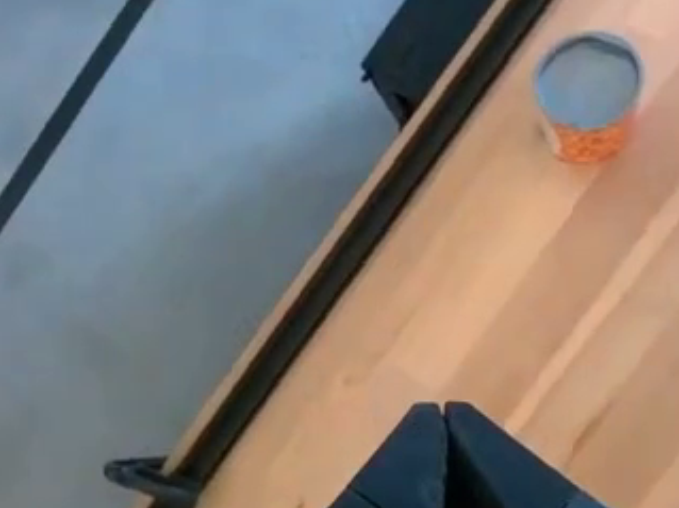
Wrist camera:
Q: How wide does the orange can measure?
(1) 0.117 m
(2) 0.083 m
(3) 0.059 m
A: (3) 0.059 m
Q: I'd like the distance from the camera to the orange can.
(1) 0.124 m
(2) 0.420 m
(3) 0.774 m
(4) 0.228 m
A: (2) 0.420 m
